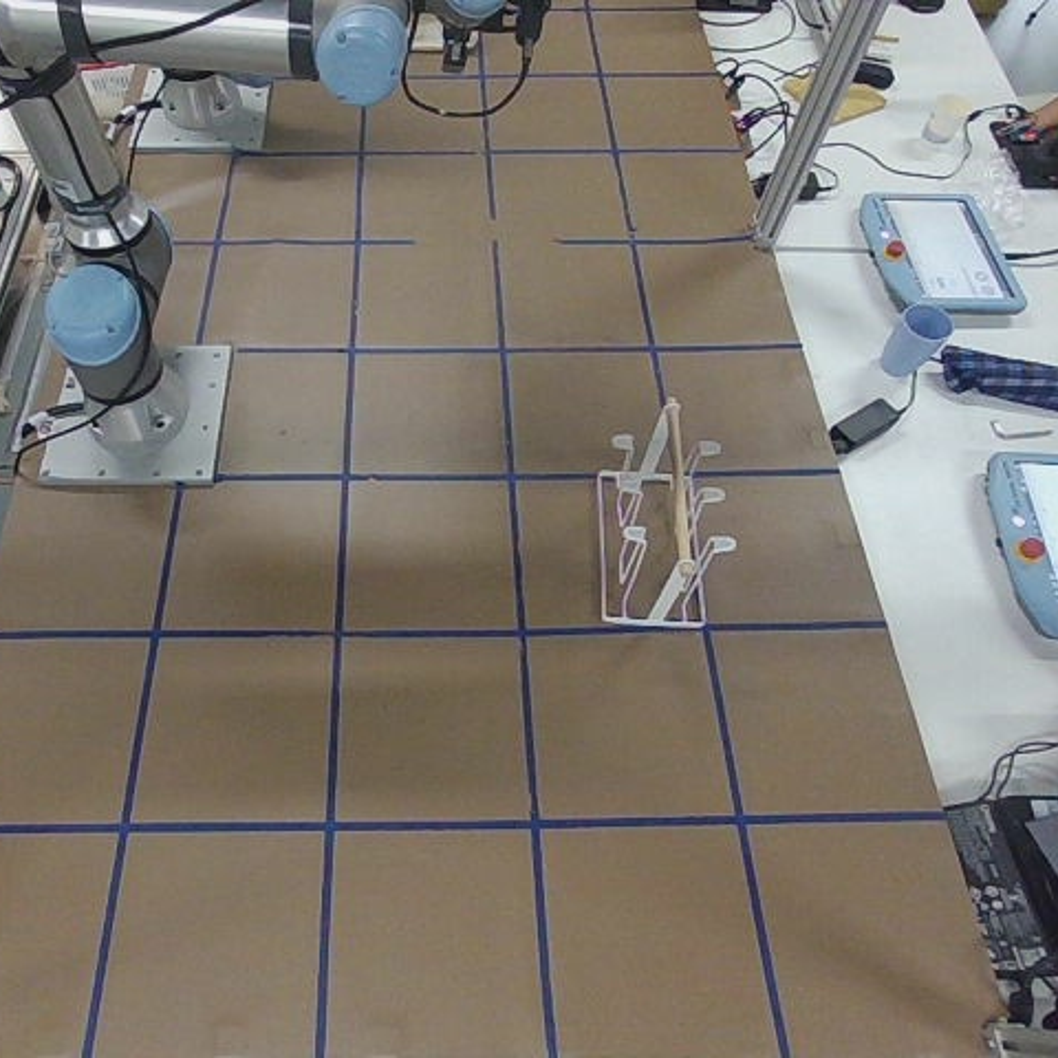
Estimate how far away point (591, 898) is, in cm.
90.4
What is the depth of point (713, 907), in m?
0.899
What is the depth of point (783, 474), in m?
1.175
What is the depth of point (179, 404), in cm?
120.0
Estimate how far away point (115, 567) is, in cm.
111.3
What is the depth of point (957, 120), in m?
1.617
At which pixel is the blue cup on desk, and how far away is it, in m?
(924, 327), 1.312 m
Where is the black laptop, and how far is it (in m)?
(1048, 878), 0.903 m
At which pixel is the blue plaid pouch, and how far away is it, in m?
(1003, 380), 1.310 m
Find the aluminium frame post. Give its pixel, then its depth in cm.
(847, 49), 110.6 cm
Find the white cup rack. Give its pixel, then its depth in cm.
(655, 556), 110.7 cm
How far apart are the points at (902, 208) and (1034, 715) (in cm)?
96.1
